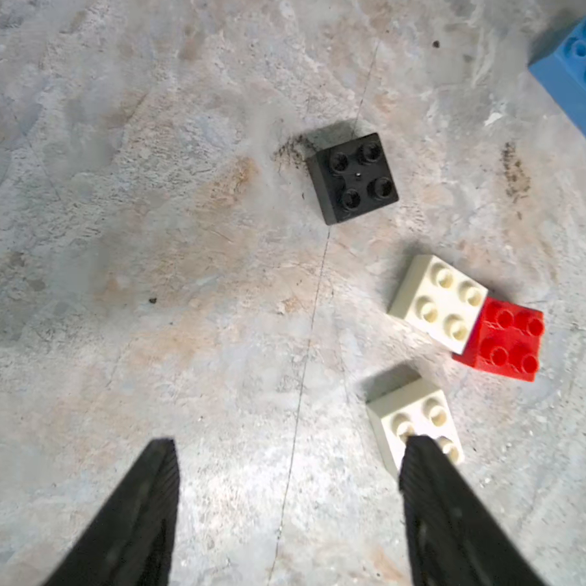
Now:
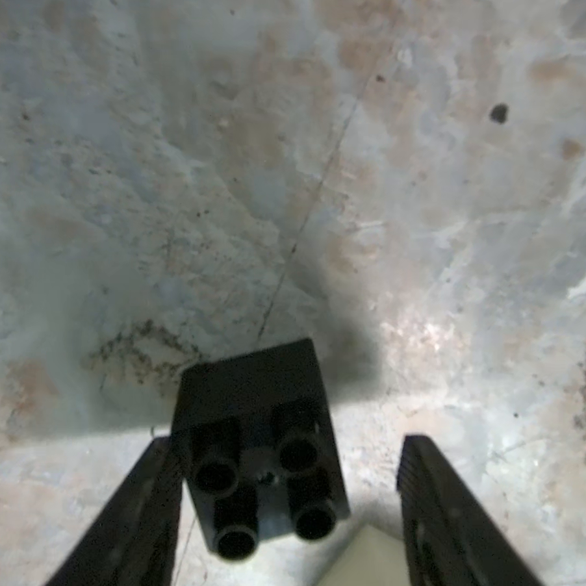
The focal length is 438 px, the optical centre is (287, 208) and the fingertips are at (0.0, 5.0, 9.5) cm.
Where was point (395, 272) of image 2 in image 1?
[406, 112]
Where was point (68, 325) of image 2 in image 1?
[265, 137]
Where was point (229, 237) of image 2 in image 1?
[333, 96]
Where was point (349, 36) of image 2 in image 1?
[373, 16]
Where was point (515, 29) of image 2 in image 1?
[435, 13]
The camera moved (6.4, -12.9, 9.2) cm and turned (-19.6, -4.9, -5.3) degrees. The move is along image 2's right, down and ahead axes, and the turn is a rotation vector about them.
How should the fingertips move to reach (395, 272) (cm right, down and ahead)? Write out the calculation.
In image 1: (406, 112)
Lens distortion: small
Corrected for the turn = (406, 112) rotated by (19.6, 4.9, 5.3) degrees = (487, -55)
Shift in y = -55 − 272 = -327 px
Pixels from centre = -55 − 208 = -263 px
Depth = (focal length × move down − pixels from centre × move ahead) ÷ shift = (438 × (-12.9) − (-263) × 9.2) ÷ (-327) = (-5650.2 − (-2419.6)) ÷ (-327) = -3230.6 ÷ (-327) = 9.9 cm
Right of the camera = (x − centre x) × depth ÷ focal length = (395 − 287) × 9.9 ÷ 438 = 2.4 cm
Down from the camera = (y − centre y) × depth ÷ focal length = (272 − 208) × 9.9 ÷ 438 = 1.4 cm
From the fingertips = (right, down, depth) − fingertips = (2.4, 1.4, 9.9) − (0.0, 5.0, 9.5) = (2.4, -3.6, 0.4) cm
Is that point where the fingertips would close? no
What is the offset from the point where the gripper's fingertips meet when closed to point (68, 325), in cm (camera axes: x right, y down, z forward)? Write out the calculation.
In image 1: (265, 137)
Lens distortion: small
Corrected for the turn = (265, 137) rotated by (19.6, 4.9, 5.3) degrees = (318, -33)
Shift in y = -33 − 325 = -358 px
Pixels from centre = -33 − 208 = -241 px
Depth = (focal length × move down − pixels from centre × move ahead) ÷ shift = (438 × (-12.9) − (-241) × 9.2) ÷ (-358) = (-5650.2 − (-2217.2)) ÷ (-358) = -3433 ÷ (-358) = 9.6 cm
Right of the camera ≈ -4.8 cm
Down from the camera ≈ 2.4 cm
From the fingertips = (right, down, depth) − fingertips = (-4.8, 2.4, 9.6) − (0.0, 5.0, 9.5) = (-4.8, -2.6, 0.1) cm
Is that point where the fingertips would close? no
